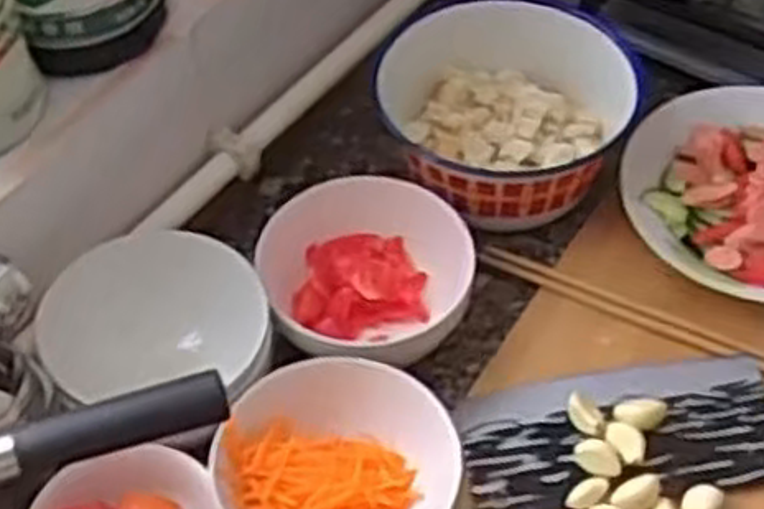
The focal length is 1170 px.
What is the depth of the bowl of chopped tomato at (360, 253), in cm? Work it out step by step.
Opposite edges: (254, 268), (476, 268)
Physical size ≈ 14.1 cm
Apparent size = 476 − 254 = 222 px
Depth = focal length × physical size ÷ apparent size = 1170 × 14.1 ÷ 222 = 74.3 cm
